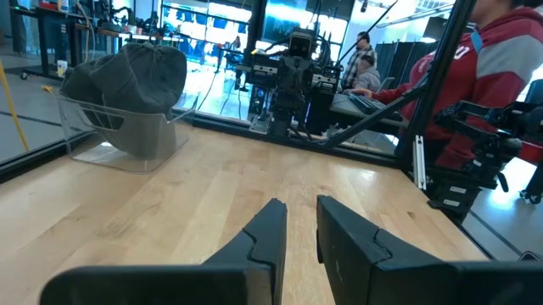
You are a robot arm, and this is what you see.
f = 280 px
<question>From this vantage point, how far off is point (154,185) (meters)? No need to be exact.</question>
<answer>roughly 0.44 meters</answer>
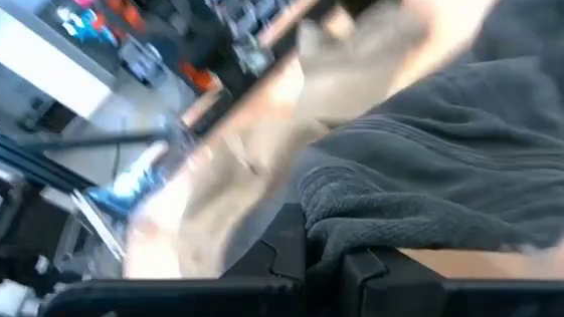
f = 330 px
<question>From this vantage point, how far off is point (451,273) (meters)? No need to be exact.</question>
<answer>roughly 0.24 meters</answer>
